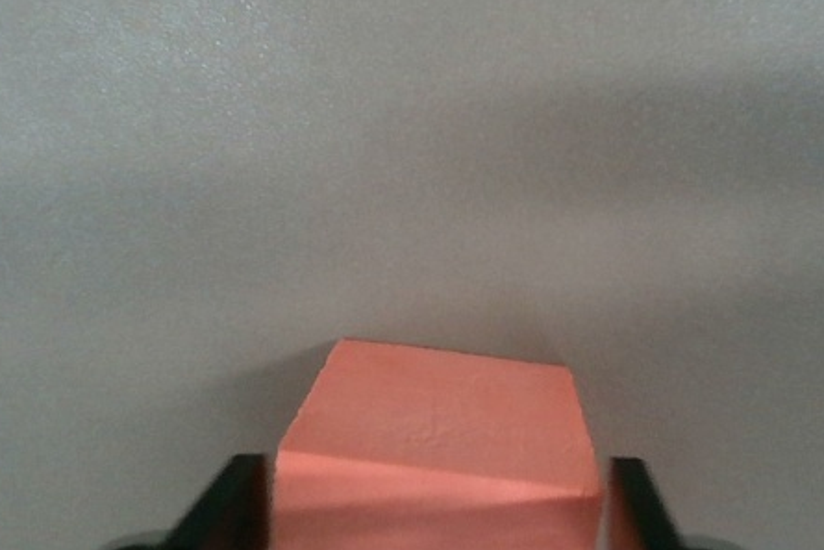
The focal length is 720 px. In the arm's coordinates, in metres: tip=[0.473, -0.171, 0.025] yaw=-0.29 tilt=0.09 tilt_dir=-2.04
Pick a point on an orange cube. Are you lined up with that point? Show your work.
Orange cube: at (437, 528)
Going straight down, the gripper lands at: (436, 508)
Error right in the image ≈ 0.003 m
Error up in the image ≈ 0.012 m (as if seen from straight overhead; perspective puts the point's pixel below the landing spot)
Image right, in the arm's axes = (cos(yaw), sin(yaw)) = (cos(-0.29), sin(-0.29)) = (0.958, -0.286)
Image up, in the arm's axes = (-sin(yaw), cos(yaw)) = (0.286, 0.958)
Move = error right × image right + error up × image up = 0.003 × (0.958, -0.286) + 0.012 × (0.286, 0.958) = (0.006, 0.011) m
Target = tip + move = (0.473, -0.171) + (0.006, 0.011) = (0.479, -0.160) m
Distance to move = √(0.006² + 0.011²) = 0.013 m
Lined up (within 0.02 m)? 0.013 < 0.02, so yes
